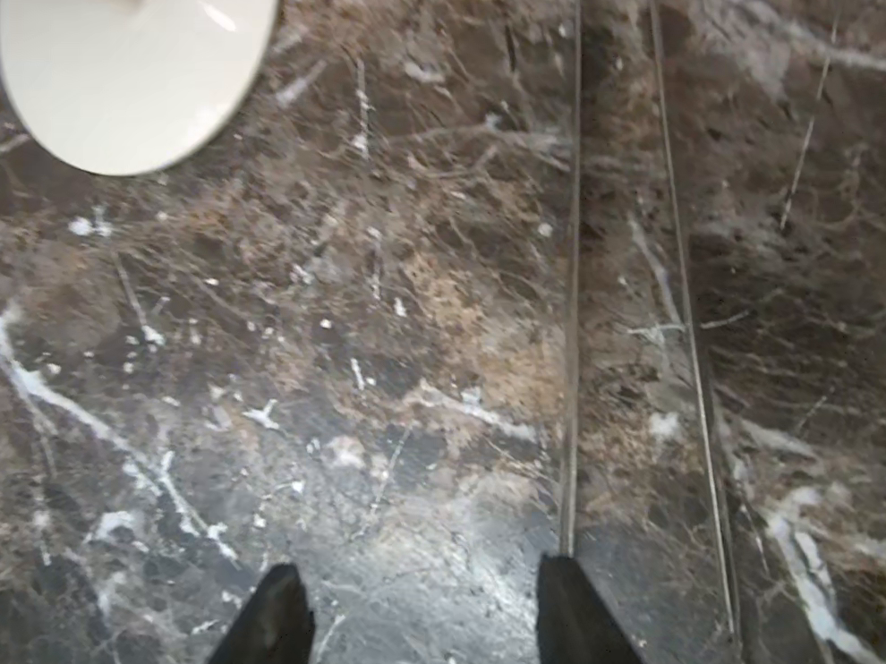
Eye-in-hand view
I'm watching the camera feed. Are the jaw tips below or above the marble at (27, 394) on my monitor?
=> Below.
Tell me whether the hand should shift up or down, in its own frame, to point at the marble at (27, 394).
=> Down.
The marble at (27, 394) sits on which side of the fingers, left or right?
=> Left.
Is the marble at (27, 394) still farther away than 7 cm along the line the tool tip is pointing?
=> Yes.
